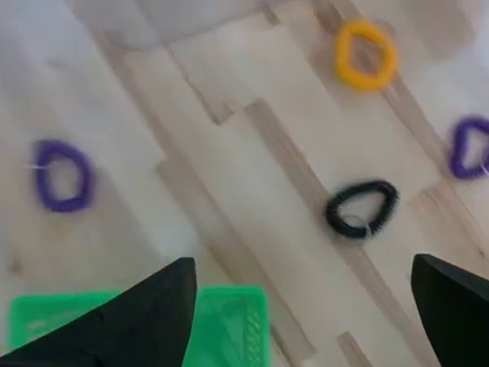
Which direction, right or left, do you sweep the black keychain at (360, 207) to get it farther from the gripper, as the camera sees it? Right
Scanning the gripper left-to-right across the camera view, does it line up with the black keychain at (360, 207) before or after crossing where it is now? After
